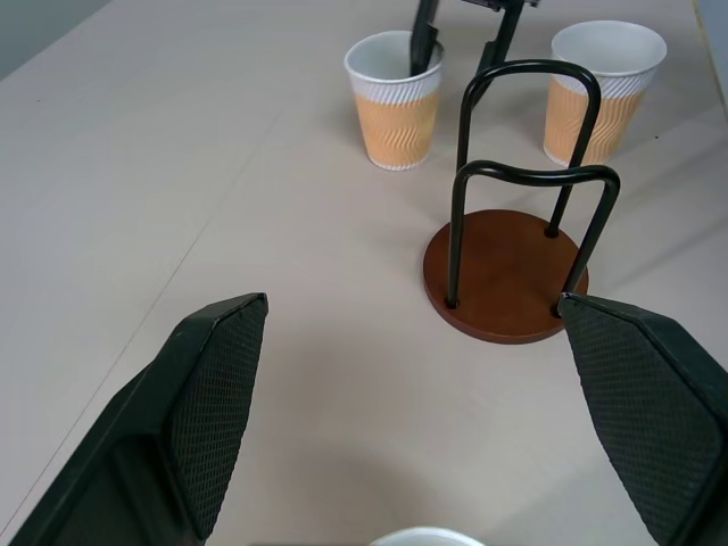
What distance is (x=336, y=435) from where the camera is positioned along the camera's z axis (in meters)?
0.25

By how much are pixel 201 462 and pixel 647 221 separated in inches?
13.38

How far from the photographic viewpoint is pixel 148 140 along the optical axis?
449 mm

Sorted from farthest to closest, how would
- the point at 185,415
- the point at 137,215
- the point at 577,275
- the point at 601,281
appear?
the point at 137,215, the point at 601,281, the point at 577,275, the point at 185,415

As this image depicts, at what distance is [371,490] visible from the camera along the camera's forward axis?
0.769 ft

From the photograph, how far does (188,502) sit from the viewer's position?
0.214 feet

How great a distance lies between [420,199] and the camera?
0.35 metres

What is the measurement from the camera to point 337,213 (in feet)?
1.17

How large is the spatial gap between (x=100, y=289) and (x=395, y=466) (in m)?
0.26

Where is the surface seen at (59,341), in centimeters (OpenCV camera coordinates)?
(-22.0, 4.8, 31.9)

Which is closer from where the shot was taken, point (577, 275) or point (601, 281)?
point (577, 275)

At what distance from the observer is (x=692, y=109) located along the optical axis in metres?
0.37

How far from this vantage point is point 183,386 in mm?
65

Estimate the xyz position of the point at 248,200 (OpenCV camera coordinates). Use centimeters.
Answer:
(-9.7, -6.3, 37.7)

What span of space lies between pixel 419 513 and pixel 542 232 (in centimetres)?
19.7

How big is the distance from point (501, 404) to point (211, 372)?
0.21 metres

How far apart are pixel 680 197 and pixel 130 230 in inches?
16.98

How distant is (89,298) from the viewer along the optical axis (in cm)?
33.8

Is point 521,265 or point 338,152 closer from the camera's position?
point 521,265

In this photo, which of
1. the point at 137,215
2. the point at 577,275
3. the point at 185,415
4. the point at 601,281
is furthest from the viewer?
the point at 137,215

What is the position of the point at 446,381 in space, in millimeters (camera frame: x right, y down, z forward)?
(48, 63, 265)

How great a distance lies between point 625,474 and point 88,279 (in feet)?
1.25
